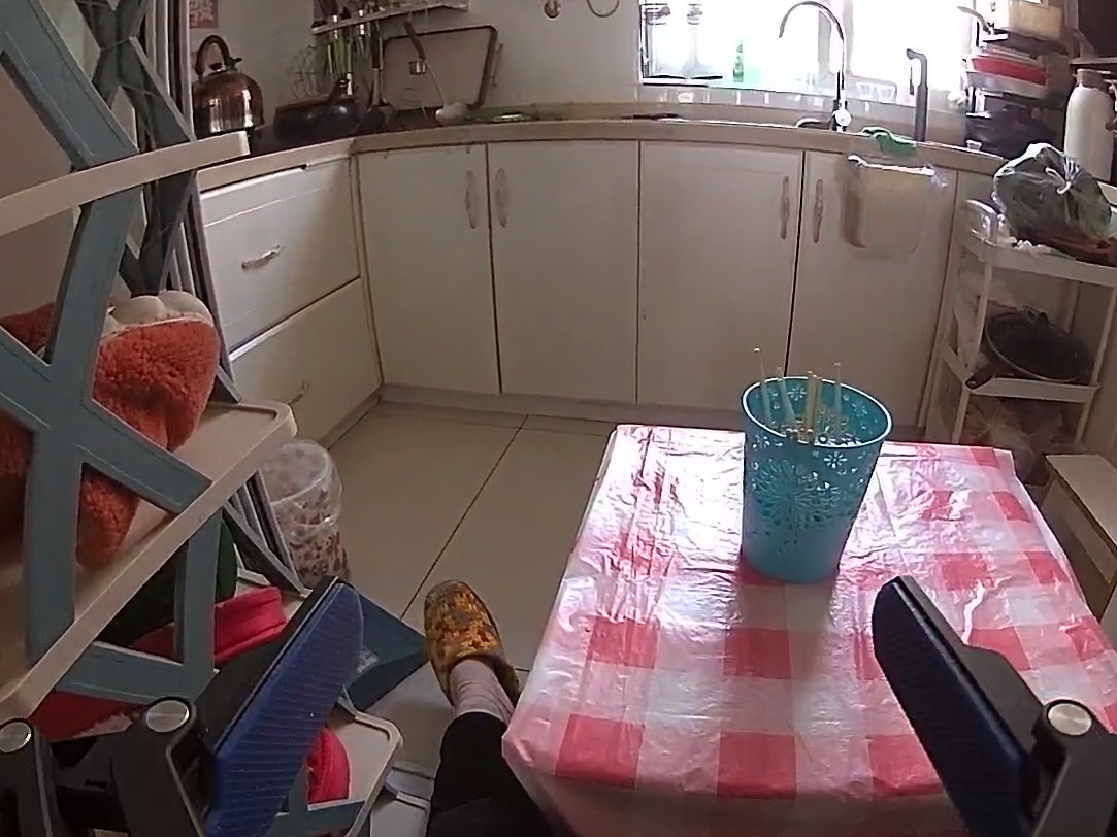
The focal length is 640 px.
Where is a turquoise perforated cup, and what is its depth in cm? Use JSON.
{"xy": [812, 490], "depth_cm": 50.6}
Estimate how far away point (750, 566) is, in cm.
58.5
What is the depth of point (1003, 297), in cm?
128.2
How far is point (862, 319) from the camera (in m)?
1.438
